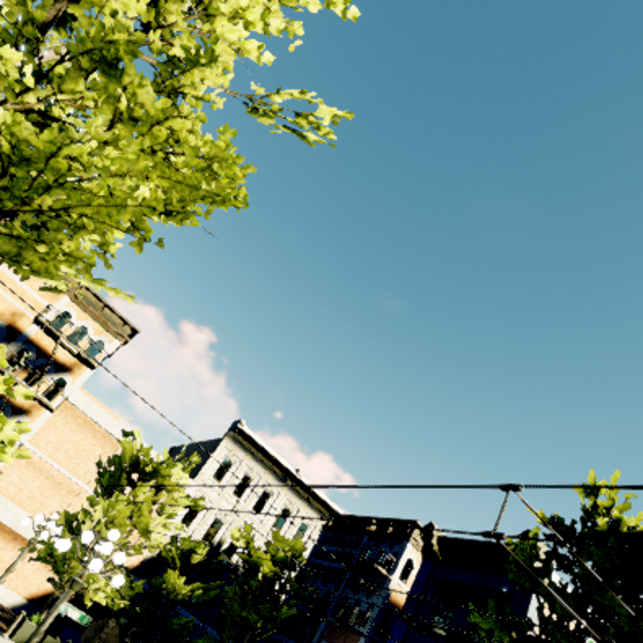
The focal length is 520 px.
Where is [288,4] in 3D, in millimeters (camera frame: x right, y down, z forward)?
(-416, -4020, 6986)

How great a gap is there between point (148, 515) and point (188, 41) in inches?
674

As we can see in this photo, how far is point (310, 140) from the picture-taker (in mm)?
6778

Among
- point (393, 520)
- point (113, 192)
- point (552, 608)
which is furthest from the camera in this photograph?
point (393, 520)

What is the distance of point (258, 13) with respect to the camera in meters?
5.52

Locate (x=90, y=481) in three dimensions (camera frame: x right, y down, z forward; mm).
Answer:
(-11381, 7946, 25207)

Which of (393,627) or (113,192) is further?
(393,627)

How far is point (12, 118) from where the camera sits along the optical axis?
13.5 feet

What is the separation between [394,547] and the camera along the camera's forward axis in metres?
24.0

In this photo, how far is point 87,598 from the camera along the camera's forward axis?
17153 mm

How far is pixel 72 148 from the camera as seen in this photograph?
442 centimetres

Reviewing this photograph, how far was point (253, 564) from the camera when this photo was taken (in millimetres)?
20769

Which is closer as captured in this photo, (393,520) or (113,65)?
(113,65)

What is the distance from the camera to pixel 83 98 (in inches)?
202

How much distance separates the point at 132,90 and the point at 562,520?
42.8 feet

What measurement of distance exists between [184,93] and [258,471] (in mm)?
28620

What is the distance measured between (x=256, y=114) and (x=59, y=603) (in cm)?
921

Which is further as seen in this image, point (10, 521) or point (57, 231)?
point (10, 521)

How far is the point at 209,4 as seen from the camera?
17.7 ft

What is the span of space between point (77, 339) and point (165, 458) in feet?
25.0

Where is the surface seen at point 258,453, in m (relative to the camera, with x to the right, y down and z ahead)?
(-3.90, 8.22, 31.51)

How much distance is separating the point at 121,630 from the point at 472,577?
1783 centimetres

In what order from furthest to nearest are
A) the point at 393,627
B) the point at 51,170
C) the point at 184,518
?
the point at 184,518, the point at 393,627, the point at 51,170
